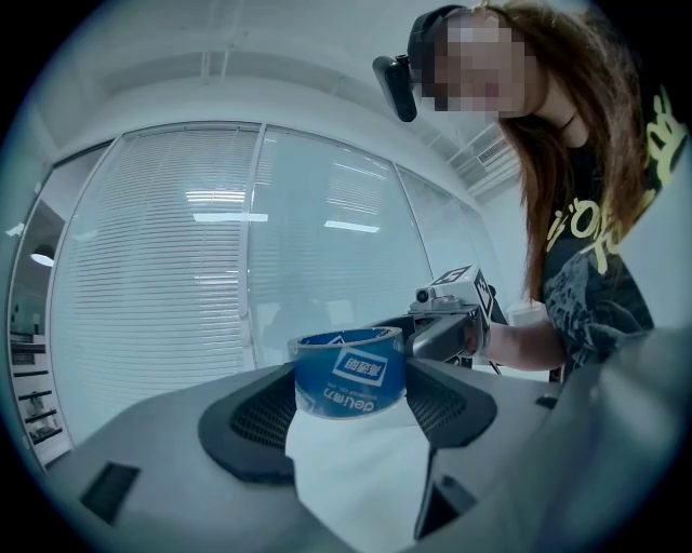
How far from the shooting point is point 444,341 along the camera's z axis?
125 millimetres

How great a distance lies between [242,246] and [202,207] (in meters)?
0.28

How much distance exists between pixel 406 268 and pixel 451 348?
2.788ft

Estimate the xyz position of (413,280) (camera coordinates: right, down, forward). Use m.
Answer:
(0.395, 0.016, 0.937)

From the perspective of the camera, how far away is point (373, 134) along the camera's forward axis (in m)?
1.29

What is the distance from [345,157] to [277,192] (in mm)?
622

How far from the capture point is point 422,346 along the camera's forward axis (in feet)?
0.37

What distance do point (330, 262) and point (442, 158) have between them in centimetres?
288.9

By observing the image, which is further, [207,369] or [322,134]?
[322,134]

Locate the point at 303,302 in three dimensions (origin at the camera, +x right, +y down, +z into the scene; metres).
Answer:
(-0.176, 0.101, 0.628)

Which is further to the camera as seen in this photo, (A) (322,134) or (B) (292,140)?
(A) (322,134)

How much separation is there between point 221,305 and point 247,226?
0.33 metres

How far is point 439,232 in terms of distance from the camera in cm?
125.6

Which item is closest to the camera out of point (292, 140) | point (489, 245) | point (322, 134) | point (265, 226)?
point (265, 226)

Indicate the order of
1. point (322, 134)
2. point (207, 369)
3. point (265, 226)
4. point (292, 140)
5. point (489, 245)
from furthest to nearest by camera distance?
point (489, 245) > point (322, 134) > point (292, 140) > point (265, 226) > point (207, 369)

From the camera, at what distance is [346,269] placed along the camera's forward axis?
754mm

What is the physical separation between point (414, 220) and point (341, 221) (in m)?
0.62

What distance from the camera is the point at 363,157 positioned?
3.572 ft

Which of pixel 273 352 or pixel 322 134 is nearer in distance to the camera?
pixel 273 352

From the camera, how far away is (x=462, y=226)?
1571 mm

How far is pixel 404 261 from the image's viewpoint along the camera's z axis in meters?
0.94

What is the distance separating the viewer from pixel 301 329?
1.956 ft

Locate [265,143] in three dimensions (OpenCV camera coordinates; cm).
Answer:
(-48.9, -80.3, 74.3)
